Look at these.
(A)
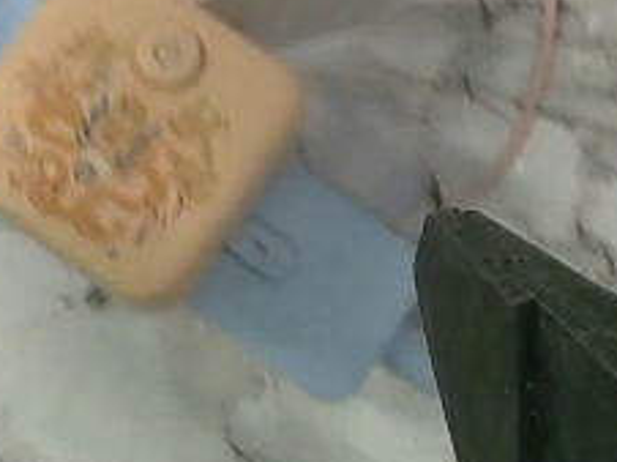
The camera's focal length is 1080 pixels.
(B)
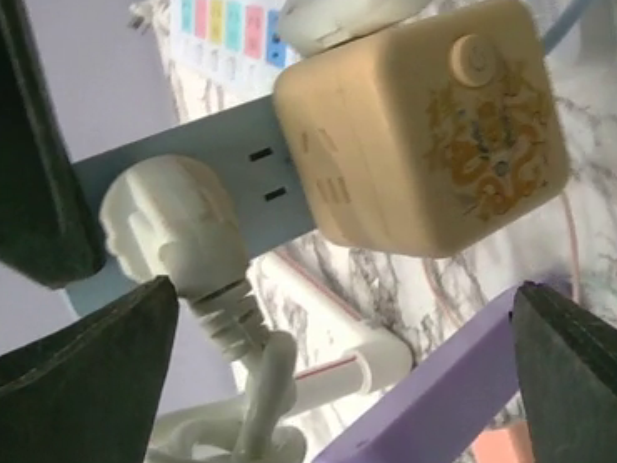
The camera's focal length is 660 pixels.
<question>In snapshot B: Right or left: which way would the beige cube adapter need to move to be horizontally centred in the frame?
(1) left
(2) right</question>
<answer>1</answer>
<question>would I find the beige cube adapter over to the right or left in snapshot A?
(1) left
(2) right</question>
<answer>1</answer>
